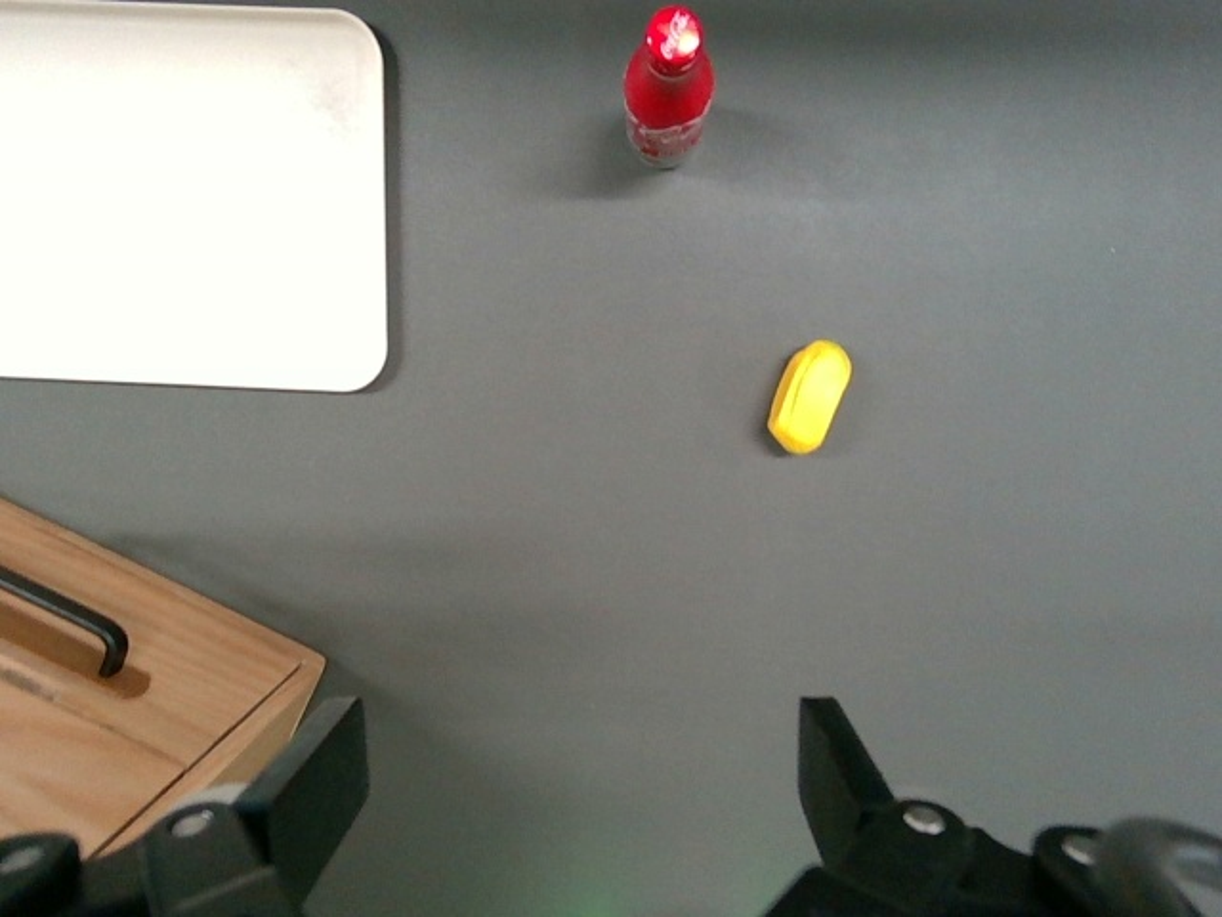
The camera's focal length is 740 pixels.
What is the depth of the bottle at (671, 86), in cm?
39.5
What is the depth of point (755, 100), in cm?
51.7
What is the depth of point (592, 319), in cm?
54.6
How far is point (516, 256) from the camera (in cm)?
53.8
